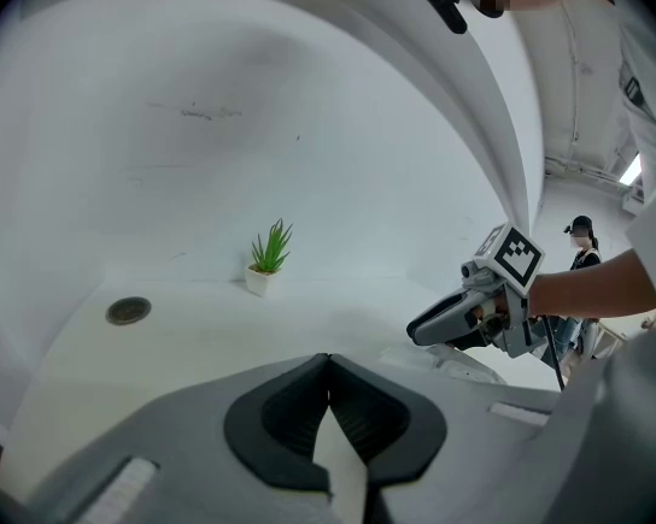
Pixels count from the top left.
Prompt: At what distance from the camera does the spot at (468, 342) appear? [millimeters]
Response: 202 mm

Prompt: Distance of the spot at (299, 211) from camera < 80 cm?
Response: Yep

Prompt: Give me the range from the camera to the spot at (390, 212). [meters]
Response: 0.475 m

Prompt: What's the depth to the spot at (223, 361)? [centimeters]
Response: 16.9 cm

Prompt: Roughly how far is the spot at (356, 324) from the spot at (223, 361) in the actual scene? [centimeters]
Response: 20.9 cm

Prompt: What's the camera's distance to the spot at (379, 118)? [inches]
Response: 14.0 in

